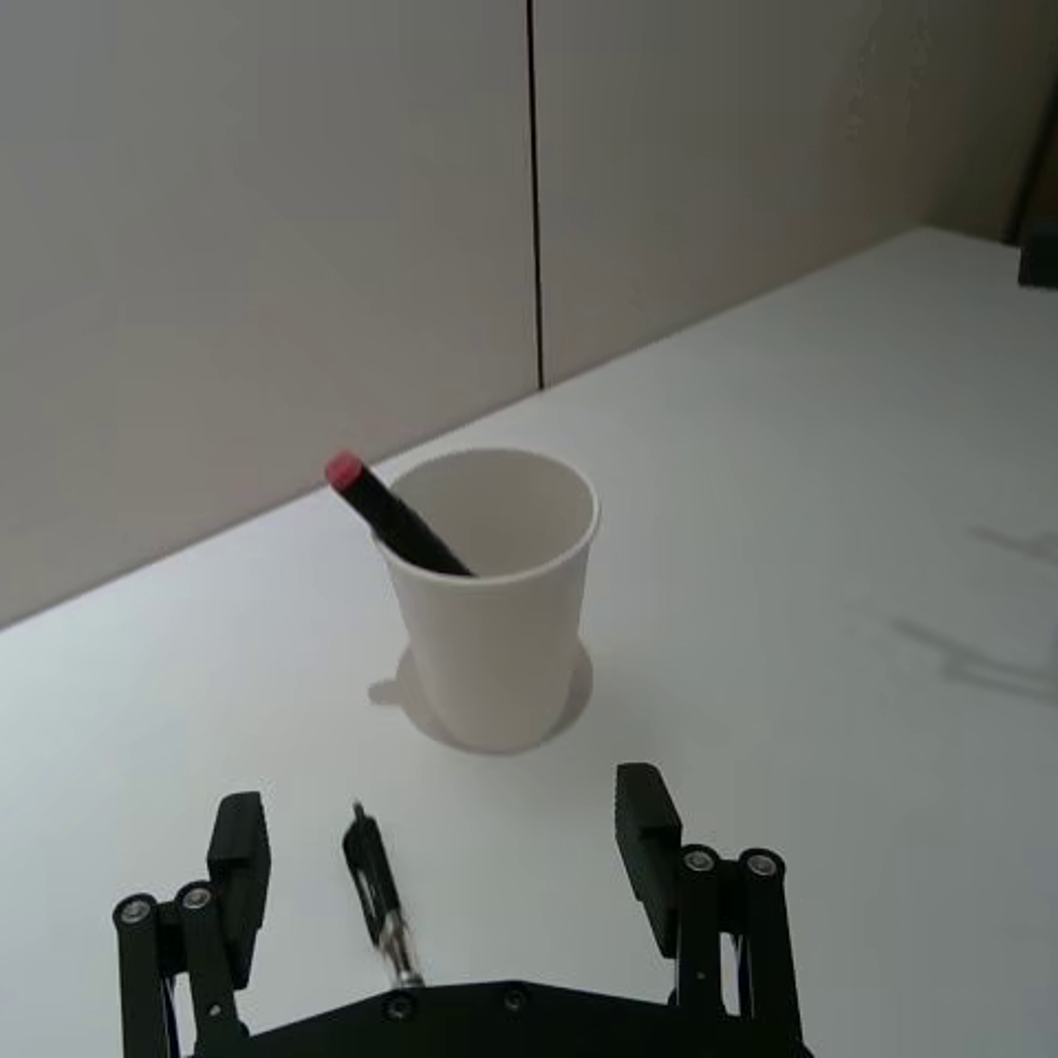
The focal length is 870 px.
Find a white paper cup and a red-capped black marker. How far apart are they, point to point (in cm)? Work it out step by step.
White paper cup: at (494, 638), depth ≈ 32.8 cm
Red-capped black marker: at (406, 534), depth ≈ 32.3 cm
Difference across the image ≈ 5.1 cm
Depth difference = 32.8 − 32.3 = 0.5 cm
Straight-line distance = √(difference across the image² + depth difference²) = √(5.1² + 0.5²) = 5.1 cm
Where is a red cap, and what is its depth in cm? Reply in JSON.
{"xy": [342, 472], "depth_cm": 30.7}
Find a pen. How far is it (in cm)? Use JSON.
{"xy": [366, 860], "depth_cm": 34.6}
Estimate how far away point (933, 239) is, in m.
0.793
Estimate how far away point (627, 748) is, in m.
0.388
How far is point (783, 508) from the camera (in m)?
0.521
